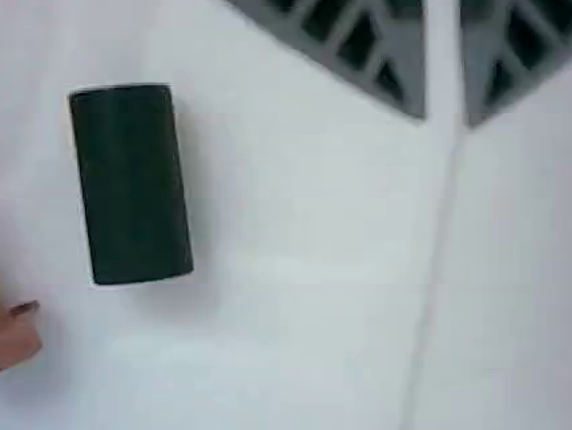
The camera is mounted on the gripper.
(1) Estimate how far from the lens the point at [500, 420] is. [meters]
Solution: 0.244
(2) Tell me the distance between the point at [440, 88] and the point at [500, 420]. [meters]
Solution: 0.134
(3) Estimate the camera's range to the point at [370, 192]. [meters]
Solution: 0.245
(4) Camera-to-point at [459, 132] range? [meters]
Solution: 0.250
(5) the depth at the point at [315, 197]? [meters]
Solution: 0.242
